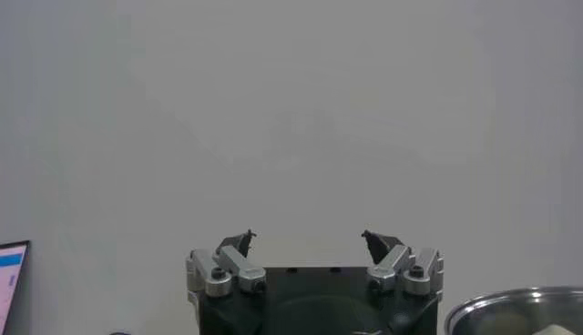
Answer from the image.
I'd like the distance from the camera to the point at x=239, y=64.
0.567 m.
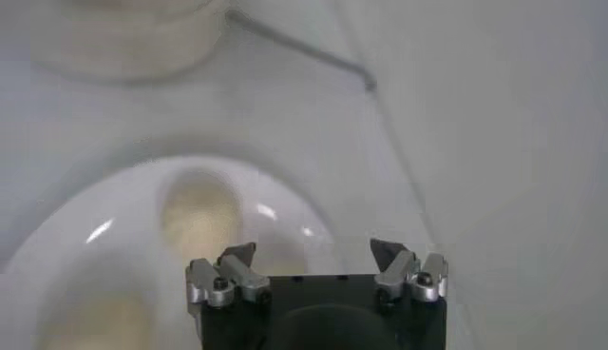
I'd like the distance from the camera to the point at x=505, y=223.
0.357 m.
